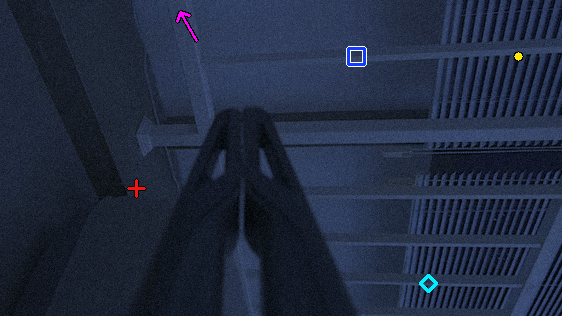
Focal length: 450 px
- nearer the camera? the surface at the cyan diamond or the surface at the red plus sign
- The surface at the red plus sign is closer to the camera.
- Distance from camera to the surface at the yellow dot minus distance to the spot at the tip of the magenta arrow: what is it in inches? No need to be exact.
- 5 in farther.
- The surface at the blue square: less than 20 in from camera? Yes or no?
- no
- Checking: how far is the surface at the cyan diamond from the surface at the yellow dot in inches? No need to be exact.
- Close to 28 in.
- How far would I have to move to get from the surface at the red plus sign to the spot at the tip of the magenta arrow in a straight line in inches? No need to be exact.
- They're about 17 in apart.
